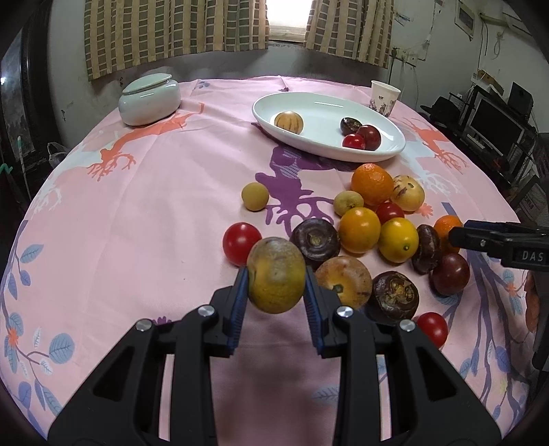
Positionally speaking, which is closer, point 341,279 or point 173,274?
point 341,279

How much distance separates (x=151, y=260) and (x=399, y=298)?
0.194 meters

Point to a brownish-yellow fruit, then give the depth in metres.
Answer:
(276, 275), 0.098 metres

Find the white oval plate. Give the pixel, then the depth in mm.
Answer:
[329, 103], 386 mm

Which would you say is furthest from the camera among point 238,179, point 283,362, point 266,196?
point 238,179

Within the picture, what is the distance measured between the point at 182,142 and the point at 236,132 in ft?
0.272

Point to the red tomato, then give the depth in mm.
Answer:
(241, 243), 146 mm

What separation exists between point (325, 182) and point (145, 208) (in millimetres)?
197

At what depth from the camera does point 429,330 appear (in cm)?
10.3

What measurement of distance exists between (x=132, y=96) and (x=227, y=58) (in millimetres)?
742

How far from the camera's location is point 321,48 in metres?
0.726

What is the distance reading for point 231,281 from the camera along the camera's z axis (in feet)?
0.493

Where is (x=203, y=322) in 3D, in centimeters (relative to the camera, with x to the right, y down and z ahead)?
(-2.7, 3.9, 6.9)

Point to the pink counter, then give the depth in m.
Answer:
(137, 220), 0.178 m

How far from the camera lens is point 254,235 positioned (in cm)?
15.1

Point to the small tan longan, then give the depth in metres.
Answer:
(255, 196), 0.190 metres

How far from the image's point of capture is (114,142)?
0.279 metres

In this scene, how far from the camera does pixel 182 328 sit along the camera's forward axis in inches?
2.51

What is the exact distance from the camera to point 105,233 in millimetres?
161

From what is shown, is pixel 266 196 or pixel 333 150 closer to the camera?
pixel 266 196

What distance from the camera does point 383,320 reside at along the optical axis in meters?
0.117

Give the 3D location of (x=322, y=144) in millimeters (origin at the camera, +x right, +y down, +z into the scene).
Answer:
(54, -82, 225)

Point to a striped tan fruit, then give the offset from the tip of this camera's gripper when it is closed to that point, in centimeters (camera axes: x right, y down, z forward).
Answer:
[289,122], offset (2.1, -16.4, 13.5)
